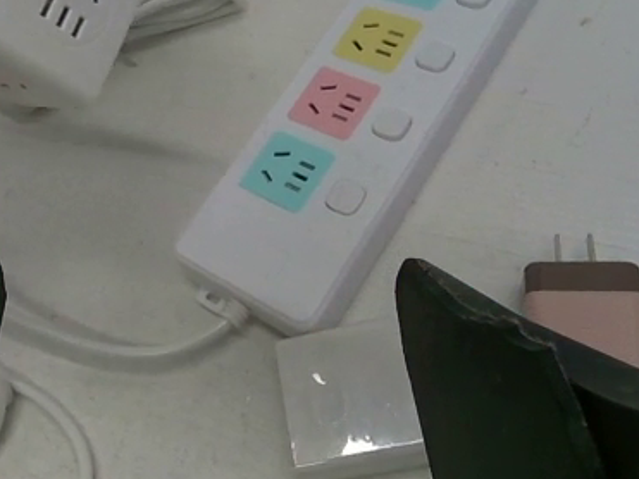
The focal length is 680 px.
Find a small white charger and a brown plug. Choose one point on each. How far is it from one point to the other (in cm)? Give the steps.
Small white charger: pixel (355, 405), depth ≈ 25.6 cm
Brown plug: pixel (588, 302), depth ≈ 25.0 cm
Offset in the image plane ≈ 9.5 cm
Depth offset = 25.6 - 25.0 = 0.6 cm
Total distance = sqrt(offset in the image plane^2 + depth offset^2) = sqrt(9.5^2 + 0.6^2) = 9.5 cm
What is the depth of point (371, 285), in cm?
30.7
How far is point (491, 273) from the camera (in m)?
0.293
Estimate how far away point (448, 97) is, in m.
0.306
